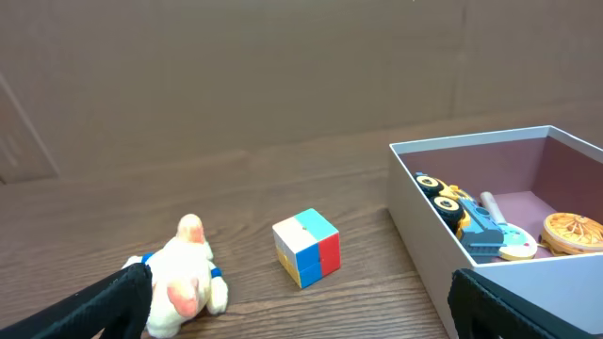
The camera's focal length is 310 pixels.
Input: Report the depth value at pixel (577,291).
Output: 7.9 inches.
Input: Determine the distance from pixel (444,289) to pixel (232,145).
Output: 18.3 inches.
Input: Depth reading at pixel (499,69)?
Output: 23.7 inches.
Input: Estimate the camera's range to pixel (232,145).
Output: 23.8 inches.
